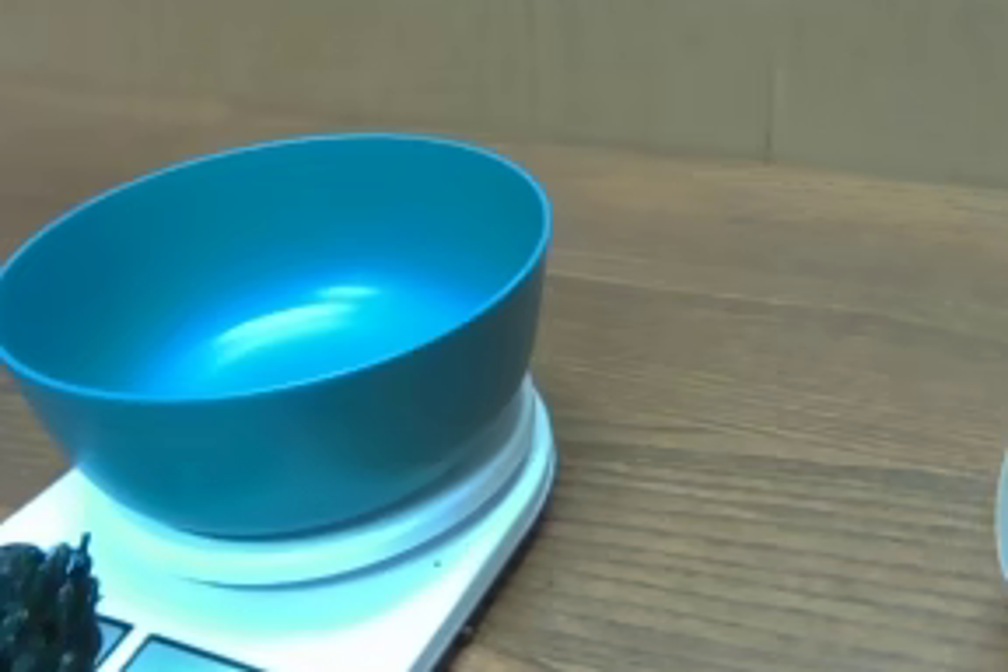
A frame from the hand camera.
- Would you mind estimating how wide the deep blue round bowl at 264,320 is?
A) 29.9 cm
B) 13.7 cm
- B)
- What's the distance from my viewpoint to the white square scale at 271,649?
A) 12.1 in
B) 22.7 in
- A)
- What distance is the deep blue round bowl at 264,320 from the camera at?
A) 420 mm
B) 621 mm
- A)
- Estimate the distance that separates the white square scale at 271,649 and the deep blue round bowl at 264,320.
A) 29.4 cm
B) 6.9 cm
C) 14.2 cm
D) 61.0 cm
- C)
